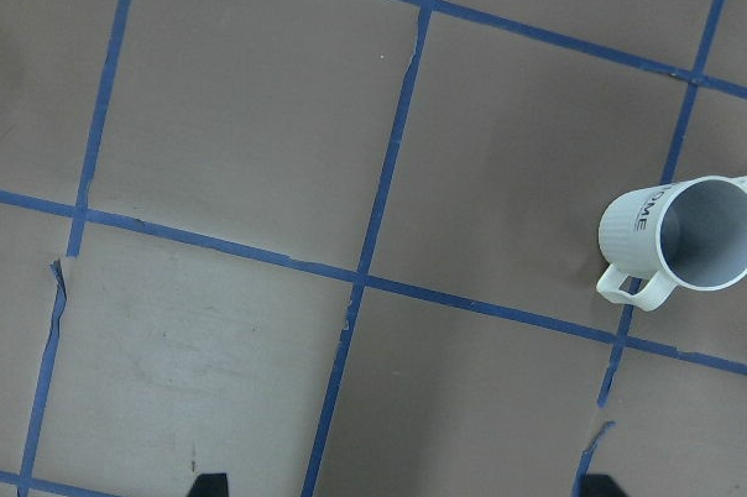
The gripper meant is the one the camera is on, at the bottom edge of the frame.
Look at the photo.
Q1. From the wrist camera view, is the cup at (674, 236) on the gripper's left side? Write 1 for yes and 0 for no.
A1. 0

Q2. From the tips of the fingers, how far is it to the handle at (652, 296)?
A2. roughly 34.0 centimetres

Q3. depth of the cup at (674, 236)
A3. roughly 50.4 centimetres

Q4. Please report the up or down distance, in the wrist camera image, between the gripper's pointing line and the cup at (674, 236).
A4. up by 6.1 centimetres

